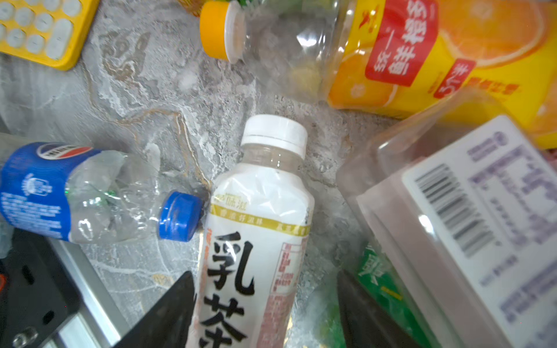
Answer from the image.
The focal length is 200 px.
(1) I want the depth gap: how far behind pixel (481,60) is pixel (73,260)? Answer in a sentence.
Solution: My estimate is 6.9 cm.
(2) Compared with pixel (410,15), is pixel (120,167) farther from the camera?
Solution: yes
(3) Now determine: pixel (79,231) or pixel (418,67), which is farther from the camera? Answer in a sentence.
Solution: The more distant is pixel (79,231).
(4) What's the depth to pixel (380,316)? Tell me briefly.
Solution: Roughly 6.5 cm from the viewpoint.
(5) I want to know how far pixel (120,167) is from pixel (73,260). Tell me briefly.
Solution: About 9.2 cm, straight-line.
